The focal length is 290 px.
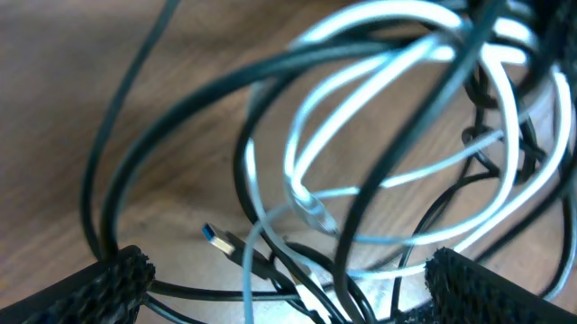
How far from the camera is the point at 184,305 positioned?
0.222 meters

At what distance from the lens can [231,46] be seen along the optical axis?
0.273m

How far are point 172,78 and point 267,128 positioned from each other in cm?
9.3

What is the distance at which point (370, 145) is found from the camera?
0.928 feet

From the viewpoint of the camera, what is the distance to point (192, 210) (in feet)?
0.777

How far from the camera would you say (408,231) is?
10.75 inches

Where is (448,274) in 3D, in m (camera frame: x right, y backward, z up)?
(0.047, -0.086, -0.033)

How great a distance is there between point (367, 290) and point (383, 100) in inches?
7.15

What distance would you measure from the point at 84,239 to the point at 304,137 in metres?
0.193

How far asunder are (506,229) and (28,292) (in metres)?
0.414

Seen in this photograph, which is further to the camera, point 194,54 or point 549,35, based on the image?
point 194,54

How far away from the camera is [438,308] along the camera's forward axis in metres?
0.092

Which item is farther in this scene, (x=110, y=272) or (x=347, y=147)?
(x=347, y=147)

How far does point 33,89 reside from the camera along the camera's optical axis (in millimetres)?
230

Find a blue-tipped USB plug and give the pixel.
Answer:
(216, 238)

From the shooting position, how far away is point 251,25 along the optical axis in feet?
0.925

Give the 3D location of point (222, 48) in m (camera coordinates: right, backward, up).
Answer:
(-0.064, -0.271, 0.106)

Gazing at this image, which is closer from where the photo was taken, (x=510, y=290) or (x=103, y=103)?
(x=510, y=290)

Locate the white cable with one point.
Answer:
[290, 154]
